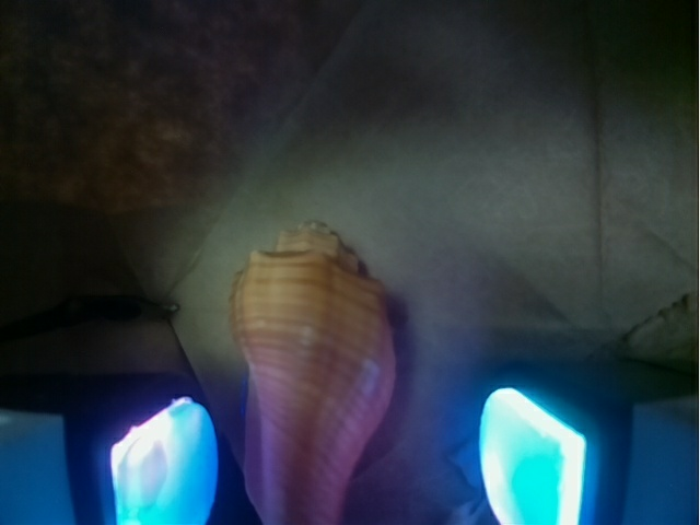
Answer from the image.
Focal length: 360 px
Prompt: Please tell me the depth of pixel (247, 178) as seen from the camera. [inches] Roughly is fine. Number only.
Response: 3

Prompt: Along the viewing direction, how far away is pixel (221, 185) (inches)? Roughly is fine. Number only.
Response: 3

